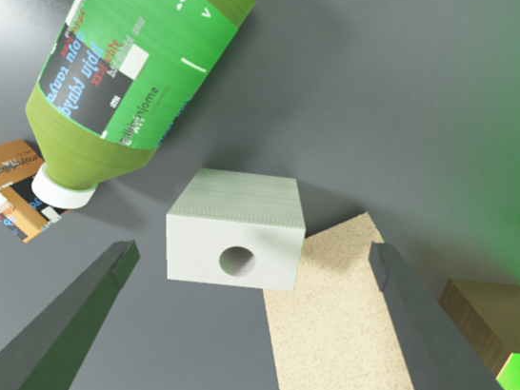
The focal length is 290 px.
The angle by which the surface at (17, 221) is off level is 0°.
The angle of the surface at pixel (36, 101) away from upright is 51°.
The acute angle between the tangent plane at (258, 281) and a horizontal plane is 0°.
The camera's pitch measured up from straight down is 25°.
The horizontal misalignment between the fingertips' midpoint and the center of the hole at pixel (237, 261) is 3.6 cm.
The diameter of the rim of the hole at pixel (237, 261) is 2.0 cm.
